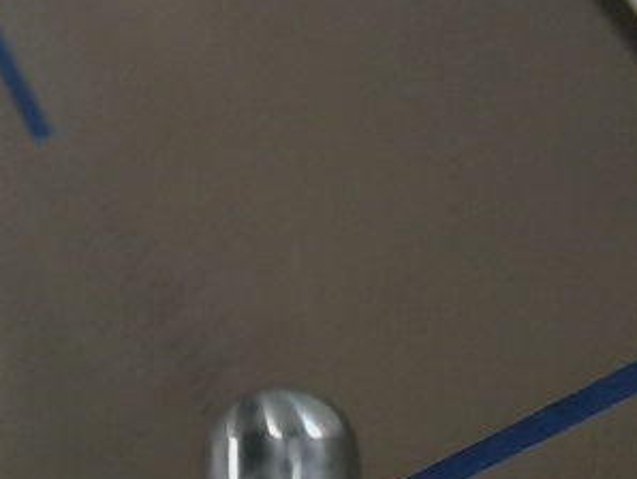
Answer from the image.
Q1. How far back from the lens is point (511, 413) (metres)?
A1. Depth: 0.357 metres.

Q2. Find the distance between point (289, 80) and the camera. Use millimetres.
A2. It's 403 millimetres away.

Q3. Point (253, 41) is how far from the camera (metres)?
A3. It's roughly 0.410 metres from the lens.

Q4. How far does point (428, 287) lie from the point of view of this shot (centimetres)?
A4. 37.3 centimetres, roughly.

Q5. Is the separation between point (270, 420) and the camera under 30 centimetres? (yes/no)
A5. yes

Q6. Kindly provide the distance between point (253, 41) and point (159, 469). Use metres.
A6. Somewhere around 0.176 metres.

